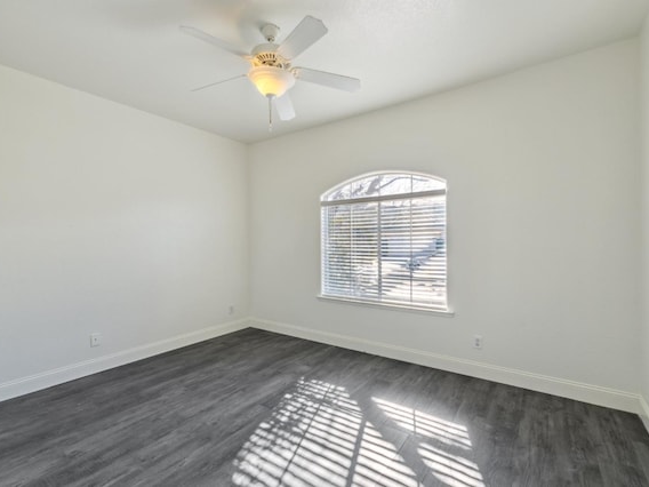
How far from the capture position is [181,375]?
10.8 feet

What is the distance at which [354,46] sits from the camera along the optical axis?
2.59 m

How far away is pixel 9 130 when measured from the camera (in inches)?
110

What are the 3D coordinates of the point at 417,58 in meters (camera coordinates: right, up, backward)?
(0.78, 1.55, -2.79)

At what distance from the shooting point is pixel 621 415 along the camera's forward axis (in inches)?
101

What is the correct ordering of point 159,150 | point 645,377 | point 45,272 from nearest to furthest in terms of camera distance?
point 645,377, point 45,272, point 159,150

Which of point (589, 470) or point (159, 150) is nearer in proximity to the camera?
point (589, 470)

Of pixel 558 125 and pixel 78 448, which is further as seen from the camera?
pixel 558 125

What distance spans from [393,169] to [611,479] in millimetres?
2988

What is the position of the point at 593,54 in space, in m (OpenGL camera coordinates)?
(2.16, 1.52, -2.72)

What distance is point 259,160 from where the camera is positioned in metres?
5.01

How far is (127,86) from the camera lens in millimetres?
3156

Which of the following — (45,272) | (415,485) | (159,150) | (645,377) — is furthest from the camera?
(159,150)

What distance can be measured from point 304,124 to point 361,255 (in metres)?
1.86

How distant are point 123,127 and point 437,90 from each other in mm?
3406

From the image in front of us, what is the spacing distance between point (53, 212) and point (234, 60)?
2.25 meters

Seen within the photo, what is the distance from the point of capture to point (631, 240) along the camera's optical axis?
8.59ft

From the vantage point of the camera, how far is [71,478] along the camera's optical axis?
185 cm

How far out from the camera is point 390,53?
106 inches

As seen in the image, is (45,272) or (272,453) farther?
(45,272)

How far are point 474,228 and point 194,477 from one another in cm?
302

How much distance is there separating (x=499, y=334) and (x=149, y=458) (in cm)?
301

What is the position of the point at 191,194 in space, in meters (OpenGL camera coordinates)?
(-1.78, 0.65, -4.32)
